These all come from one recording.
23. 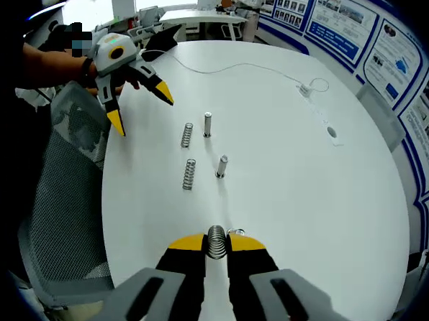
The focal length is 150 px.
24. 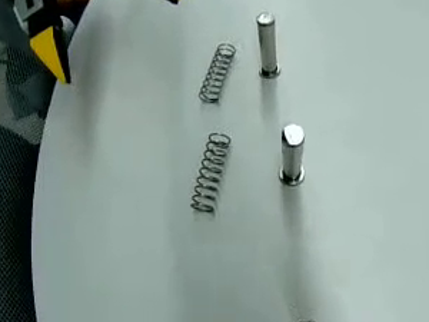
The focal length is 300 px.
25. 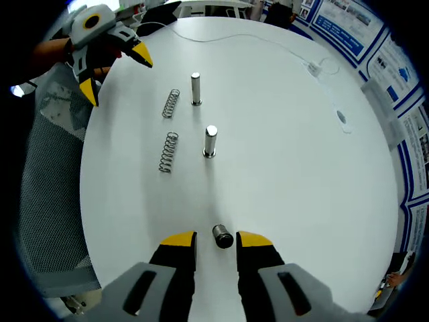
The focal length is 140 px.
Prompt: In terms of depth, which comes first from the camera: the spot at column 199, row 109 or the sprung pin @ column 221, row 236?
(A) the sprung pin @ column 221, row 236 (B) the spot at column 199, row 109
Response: A

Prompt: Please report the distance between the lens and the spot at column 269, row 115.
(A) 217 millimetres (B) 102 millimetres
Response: A

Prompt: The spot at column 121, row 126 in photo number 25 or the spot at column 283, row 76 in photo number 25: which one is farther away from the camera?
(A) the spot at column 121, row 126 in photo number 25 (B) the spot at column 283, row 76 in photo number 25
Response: B

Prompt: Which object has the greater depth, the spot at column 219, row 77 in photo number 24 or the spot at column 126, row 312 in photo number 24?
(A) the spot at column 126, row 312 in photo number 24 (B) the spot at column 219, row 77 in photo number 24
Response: B

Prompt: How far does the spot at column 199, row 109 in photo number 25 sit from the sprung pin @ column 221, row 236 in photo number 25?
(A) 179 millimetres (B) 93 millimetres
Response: A

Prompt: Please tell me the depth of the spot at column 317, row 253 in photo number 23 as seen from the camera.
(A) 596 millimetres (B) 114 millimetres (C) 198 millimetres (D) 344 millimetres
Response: C

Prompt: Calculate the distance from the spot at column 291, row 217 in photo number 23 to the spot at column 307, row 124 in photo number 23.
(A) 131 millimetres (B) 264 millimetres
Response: B

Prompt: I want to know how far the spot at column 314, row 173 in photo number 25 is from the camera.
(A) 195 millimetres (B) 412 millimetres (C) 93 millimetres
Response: A

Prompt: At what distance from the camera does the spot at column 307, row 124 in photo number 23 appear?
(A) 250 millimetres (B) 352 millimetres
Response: B

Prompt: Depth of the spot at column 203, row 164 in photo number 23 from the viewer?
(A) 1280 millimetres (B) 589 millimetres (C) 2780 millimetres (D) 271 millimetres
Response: D

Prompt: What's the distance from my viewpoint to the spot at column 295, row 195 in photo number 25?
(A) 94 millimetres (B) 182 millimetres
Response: B

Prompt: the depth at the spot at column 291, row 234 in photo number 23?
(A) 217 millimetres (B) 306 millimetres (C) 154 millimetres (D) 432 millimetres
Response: A

